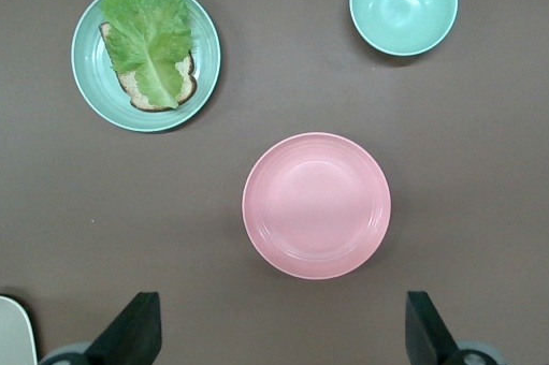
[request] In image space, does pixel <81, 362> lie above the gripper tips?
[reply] Nope
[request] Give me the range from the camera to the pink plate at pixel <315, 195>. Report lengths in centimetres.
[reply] About 57.5 cm
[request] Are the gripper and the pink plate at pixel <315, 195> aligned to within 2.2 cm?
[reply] Nope
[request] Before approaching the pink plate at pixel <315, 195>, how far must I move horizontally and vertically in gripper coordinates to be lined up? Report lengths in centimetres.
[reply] Right: 1.6 cm, down: 4.5 cm
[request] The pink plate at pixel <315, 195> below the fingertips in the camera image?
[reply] Nope
